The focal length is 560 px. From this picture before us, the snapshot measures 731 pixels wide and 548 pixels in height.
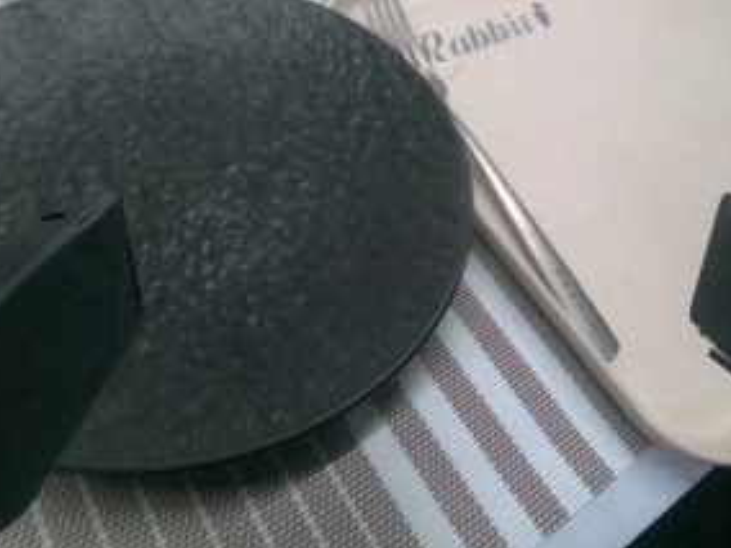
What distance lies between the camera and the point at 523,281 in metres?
0.212

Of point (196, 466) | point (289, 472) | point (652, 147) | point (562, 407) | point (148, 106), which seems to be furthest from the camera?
point (652, 147)

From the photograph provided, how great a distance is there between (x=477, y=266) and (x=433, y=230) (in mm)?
31

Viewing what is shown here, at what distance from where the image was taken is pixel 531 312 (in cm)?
21.0

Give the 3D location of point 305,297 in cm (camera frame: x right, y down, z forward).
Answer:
(-1.9, 0.7, 18.2)

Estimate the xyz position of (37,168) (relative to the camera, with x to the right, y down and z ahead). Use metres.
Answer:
(-0.113, -0.036, 0.194)

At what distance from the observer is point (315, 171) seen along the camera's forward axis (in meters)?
0.211

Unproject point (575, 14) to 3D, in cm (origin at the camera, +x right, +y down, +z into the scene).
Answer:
(11.6, -14.3, 30.1)

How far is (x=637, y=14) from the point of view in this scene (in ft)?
1.013

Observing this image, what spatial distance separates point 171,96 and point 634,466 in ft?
0.712

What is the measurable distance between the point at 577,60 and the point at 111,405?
0.865 feet

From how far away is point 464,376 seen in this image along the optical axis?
194 mm

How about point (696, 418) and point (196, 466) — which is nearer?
point (196, 466)

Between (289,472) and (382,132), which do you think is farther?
(382,132)

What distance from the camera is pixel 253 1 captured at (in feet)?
0.802

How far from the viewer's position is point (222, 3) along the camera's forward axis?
9.52 inches

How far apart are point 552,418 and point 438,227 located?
0.077 m

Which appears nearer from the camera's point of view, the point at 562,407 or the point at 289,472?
the point at 289,472

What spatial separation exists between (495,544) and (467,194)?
11.7 cm

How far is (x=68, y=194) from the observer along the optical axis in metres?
0.192

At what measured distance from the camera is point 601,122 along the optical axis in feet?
0.858

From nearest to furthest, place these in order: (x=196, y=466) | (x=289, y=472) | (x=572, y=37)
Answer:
(x=196, y=466)
(x=289, y=472)
(x=572, y=37)
